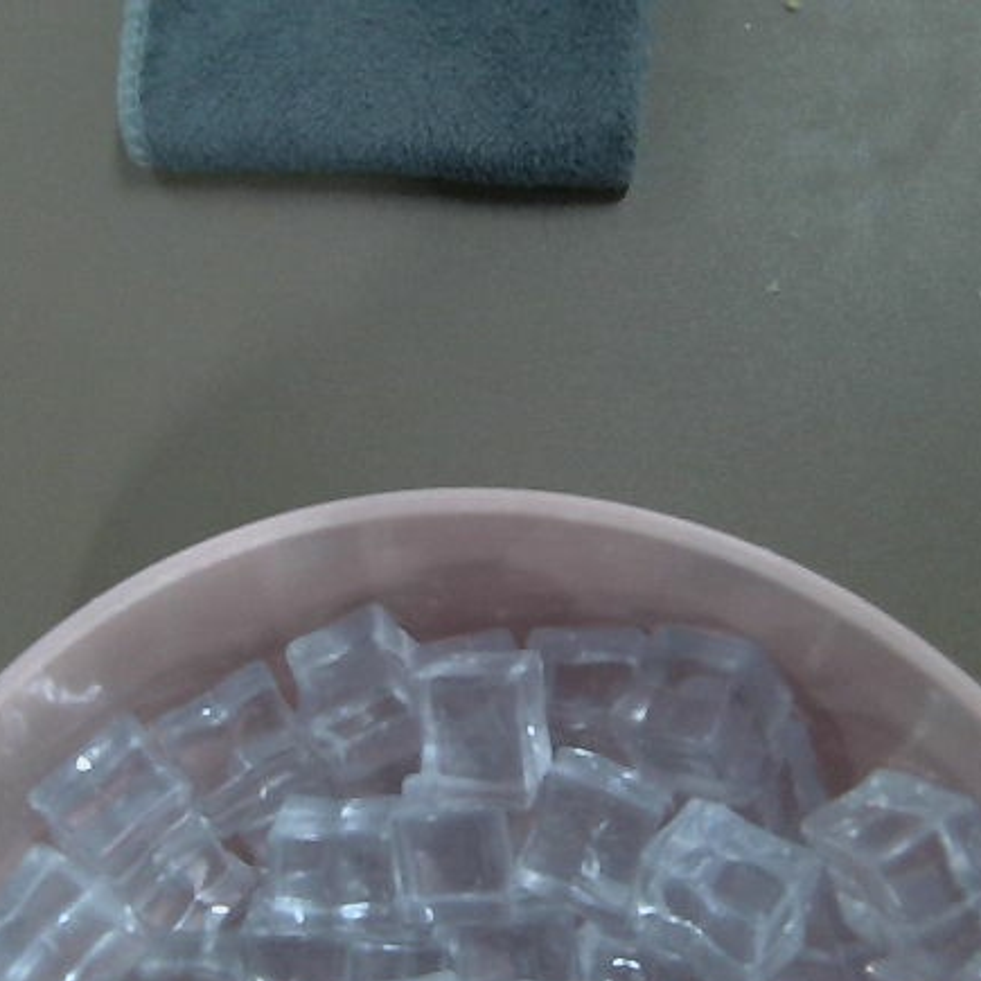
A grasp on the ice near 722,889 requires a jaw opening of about 30 mm.
